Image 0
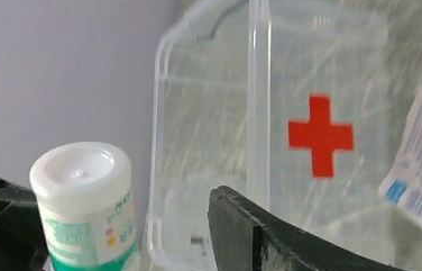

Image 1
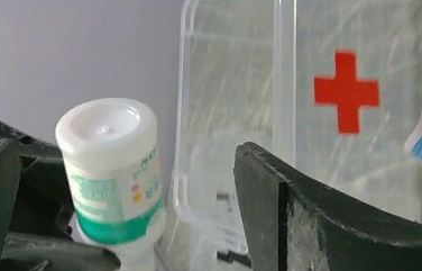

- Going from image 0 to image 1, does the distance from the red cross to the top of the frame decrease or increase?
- Decrease.
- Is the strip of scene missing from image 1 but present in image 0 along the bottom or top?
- Top.
